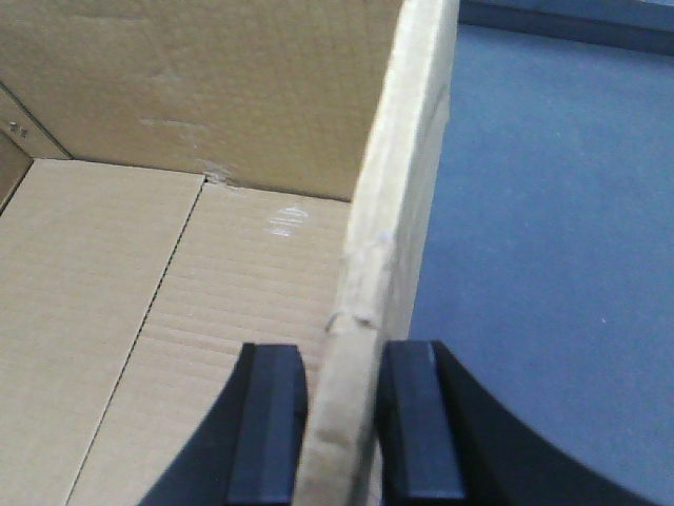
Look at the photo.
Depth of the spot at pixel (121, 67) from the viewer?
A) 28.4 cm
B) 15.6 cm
A

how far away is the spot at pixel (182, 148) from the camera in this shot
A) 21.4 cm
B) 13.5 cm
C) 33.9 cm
C

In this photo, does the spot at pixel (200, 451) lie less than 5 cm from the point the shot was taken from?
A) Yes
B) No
B

